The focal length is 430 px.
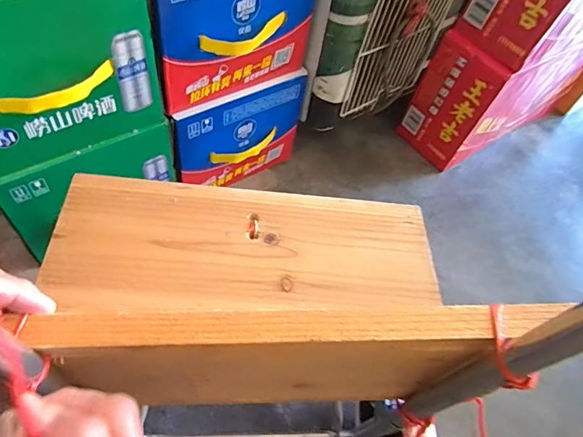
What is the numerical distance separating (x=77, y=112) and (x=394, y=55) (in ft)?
1.43

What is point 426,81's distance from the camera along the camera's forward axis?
0.72m

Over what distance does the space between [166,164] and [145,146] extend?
49mm

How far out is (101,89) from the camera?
0.42 m

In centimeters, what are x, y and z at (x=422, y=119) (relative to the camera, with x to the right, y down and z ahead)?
(22.5, -17.2, 76.7)

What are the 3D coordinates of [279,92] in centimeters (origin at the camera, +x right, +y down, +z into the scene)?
(-1.7, -17.1, 58.3)

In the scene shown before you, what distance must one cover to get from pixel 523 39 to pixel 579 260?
35.4cm

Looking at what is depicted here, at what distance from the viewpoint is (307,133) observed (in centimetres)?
78.2

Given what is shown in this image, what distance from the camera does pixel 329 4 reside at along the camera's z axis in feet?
1.70

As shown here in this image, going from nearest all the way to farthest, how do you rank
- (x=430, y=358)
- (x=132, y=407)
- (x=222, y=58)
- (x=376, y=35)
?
(x=132, y=407) → (x=430, y=358) → (x=222, y=58) → (x=376, y=35)

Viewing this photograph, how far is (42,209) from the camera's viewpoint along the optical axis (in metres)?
0.46

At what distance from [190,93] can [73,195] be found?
188 millimetres

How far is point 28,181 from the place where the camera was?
1.429ft

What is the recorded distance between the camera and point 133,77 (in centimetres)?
43.1

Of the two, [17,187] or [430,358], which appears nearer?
[430,358]

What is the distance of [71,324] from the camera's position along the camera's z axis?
0.20m

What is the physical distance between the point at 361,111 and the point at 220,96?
0.811 ft

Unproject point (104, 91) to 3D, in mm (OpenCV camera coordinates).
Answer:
(-191, -130, 423)

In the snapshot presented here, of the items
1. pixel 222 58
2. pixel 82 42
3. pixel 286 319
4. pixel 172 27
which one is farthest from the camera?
pixel 222 58

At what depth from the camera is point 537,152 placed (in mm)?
909

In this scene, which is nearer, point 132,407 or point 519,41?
point 132,407

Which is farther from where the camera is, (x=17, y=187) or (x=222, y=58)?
(x=222, y=58)

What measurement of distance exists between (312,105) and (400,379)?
1.462ft
